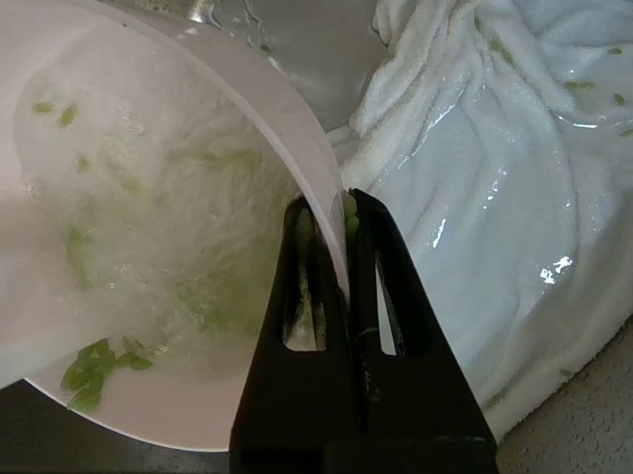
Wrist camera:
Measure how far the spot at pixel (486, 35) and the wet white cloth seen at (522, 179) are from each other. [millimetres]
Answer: roughly 94 mm
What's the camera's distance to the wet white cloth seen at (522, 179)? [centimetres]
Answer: Looks like 31.8 cm.
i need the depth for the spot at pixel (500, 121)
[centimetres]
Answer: It's 31.1 cm away.
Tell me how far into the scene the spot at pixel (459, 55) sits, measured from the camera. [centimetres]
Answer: 30.1 cm.
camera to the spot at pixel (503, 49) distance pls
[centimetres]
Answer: Roughly 30.1 cm.
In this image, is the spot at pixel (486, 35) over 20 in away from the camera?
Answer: Nope
